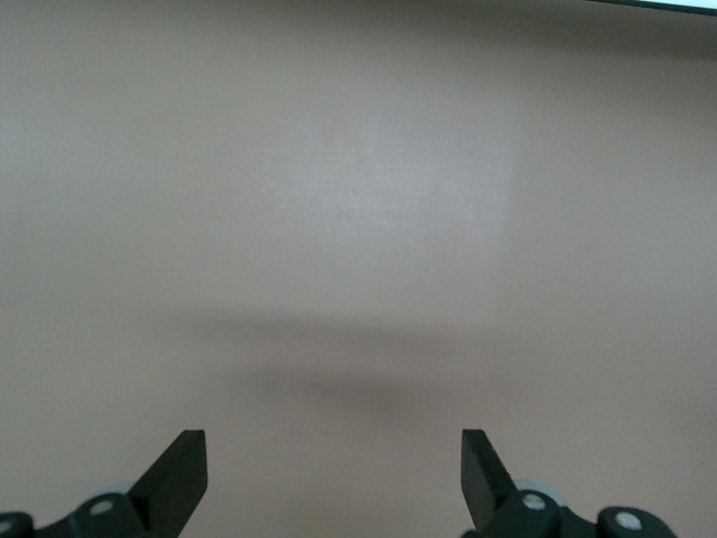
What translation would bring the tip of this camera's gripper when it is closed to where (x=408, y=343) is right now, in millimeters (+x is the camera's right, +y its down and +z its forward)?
(70, 27, 394)

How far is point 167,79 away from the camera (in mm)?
534

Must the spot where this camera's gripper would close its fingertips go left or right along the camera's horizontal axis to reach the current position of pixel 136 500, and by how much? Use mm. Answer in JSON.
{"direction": "left", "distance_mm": 49}

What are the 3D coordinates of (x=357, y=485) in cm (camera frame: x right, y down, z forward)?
(-0.5, 27.9, 57.0)

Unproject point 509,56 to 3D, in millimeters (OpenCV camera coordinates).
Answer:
(183, -270, 536)

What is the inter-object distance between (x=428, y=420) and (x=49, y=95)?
0.63m

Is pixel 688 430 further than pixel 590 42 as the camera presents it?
Yes

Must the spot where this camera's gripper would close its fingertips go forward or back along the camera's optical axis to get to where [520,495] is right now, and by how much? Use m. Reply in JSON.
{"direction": "back", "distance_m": 0.056}

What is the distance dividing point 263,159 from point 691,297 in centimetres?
57.8

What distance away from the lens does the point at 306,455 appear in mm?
567

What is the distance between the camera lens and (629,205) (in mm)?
550

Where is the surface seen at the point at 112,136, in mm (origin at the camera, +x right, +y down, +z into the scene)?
(-312, -172, 538)

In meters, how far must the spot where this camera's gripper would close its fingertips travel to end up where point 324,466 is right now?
0.45

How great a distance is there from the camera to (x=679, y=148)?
54.6 cm

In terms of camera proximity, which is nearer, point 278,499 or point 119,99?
point 119,99

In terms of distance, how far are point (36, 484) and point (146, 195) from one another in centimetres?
40.7

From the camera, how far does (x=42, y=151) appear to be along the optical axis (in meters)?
0.54

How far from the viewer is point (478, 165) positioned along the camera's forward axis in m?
0.55

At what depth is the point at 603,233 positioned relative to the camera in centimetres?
55.2

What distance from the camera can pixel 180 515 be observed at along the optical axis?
0.429 ft

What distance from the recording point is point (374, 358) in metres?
0.56

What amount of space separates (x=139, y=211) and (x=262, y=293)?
0.19 m

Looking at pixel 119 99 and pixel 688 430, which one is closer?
pixel 119 99

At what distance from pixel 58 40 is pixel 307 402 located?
1.790ft

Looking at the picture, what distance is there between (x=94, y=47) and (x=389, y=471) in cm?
65.2
